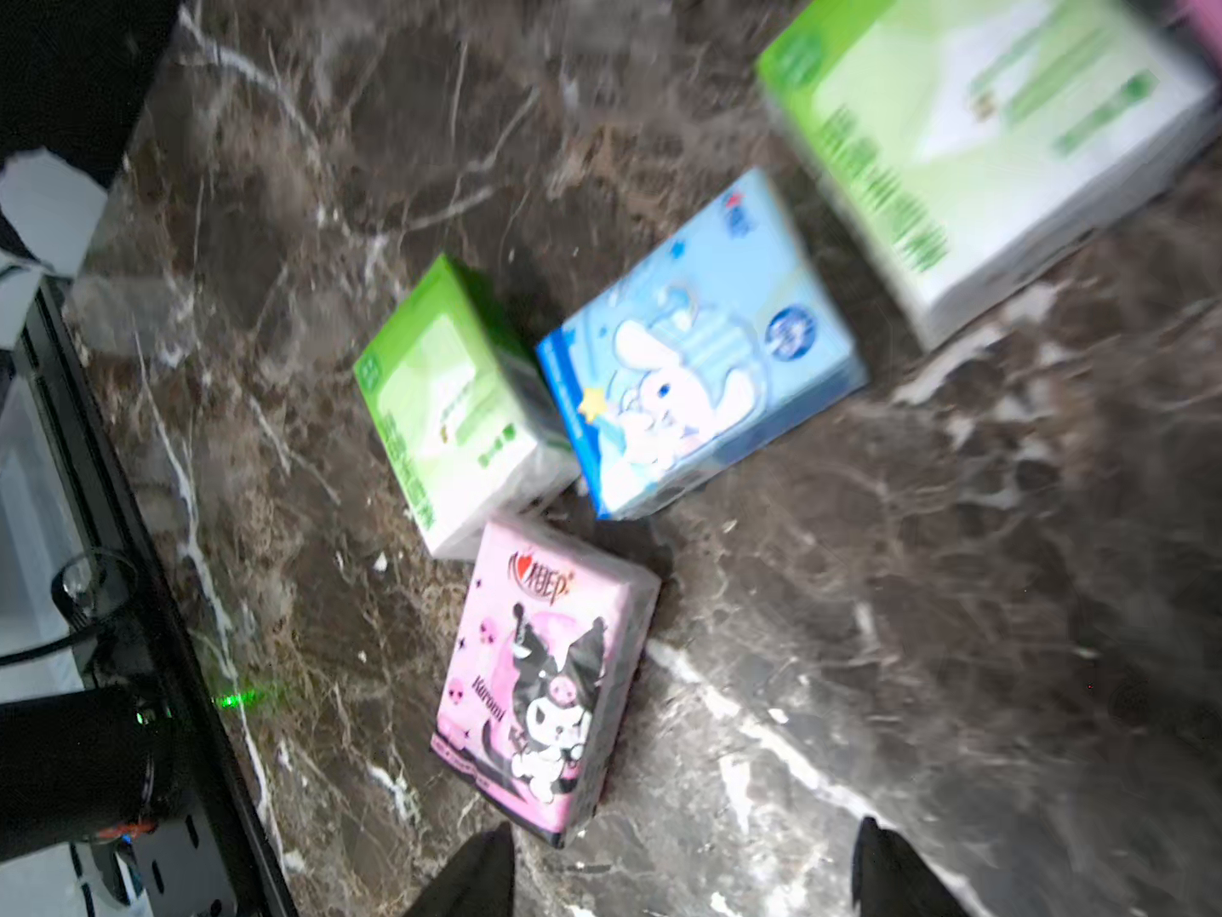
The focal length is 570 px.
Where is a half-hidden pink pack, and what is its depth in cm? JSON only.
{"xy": [557, 608], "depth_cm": 15.1}
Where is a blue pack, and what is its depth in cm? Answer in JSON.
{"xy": [710, 352], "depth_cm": 13.5}
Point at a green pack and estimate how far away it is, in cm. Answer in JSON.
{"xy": [460, 406], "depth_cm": 16.8}
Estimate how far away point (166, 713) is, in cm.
27.5
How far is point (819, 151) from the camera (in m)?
0.13
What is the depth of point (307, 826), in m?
0.24
